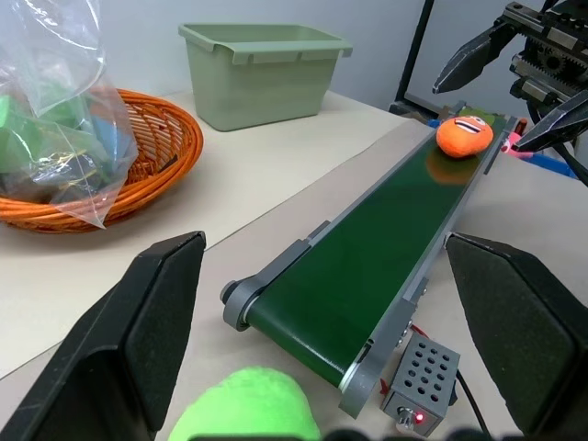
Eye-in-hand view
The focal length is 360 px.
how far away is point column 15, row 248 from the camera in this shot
34.4 centimetres
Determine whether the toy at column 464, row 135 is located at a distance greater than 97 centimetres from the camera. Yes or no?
no
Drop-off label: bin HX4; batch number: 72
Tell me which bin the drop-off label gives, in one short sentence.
The drop-off label gives bin HX4.
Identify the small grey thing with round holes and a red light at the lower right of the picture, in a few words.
A metal switch box
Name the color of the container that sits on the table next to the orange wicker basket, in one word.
Green
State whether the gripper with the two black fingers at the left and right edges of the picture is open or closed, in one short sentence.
The gripper is open.
